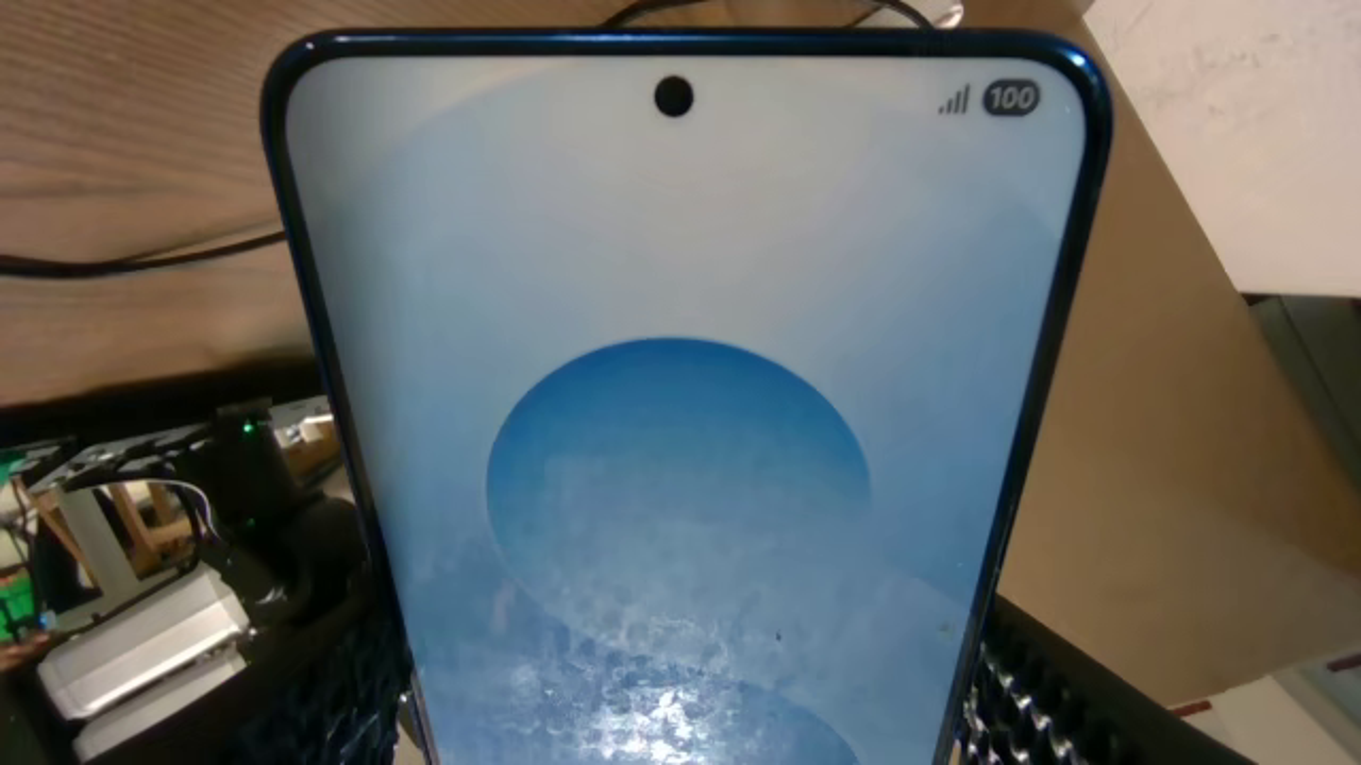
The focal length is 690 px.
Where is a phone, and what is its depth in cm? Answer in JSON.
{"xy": [687, 253], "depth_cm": 6.4}
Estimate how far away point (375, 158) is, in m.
0.062
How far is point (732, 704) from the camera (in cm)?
8.7
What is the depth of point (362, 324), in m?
0.069
